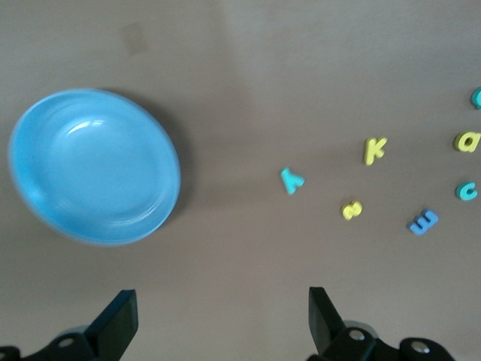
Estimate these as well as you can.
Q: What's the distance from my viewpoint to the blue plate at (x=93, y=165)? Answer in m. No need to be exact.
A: 0.37 metres, roughly.
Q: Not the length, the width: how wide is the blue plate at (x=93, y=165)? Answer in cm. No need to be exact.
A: Something like 20 centimetres.
